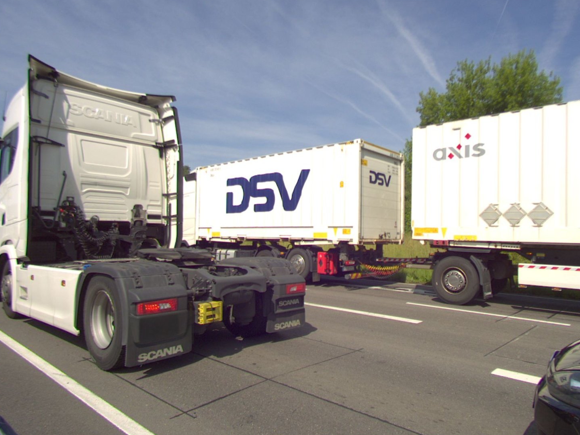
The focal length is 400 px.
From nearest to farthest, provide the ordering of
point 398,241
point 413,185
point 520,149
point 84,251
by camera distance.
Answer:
1. point 84,251
2. point 520,149
3. point 398,241
4. point 413,185

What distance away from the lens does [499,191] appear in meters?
8.02

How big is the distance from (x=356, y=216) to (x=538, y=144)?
4391 mm

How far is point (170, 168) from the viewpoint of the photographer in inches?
318

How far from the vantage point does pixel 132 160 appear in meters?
7.57

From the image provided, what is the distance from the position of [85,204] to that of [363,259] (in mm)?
6548

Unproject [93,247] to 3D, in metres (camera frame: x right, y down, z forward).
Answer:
(-3.59, 0.53, 7.52)

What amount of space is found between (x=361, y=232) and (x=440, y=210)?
2.22 m

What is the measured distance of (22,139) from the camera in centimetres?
636

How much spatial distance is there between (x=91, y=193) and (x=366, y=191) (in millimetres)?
6249

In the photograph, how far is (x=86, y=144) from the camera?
7.06 m

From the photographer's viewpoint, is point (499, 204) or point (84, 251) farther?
point (499, 204)

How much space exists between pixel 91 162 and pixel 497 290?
8.11 m

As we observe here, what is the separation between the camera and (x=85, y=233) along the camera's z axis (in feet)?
22.5

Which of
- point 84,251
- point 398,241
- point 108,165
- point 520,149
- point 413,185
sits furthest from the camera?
point 413,185

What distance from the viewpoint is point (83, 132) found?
7071mm

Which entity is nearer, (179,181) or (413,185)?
(179,181)

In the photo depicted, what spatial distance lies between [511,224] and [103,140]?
792 centimetres

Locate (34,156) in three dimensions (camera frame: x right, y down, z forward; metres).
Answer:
(-3.96, -0.91, 6.46)

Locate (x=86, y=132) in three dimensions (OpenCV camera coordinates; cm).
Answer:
(-349, -141, 710)

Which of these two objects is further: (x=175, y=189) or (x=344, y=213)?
(x=344, y=213)

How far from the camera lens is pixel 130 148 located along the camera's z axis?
300 inches

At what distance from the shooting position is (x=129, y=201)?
7503mm
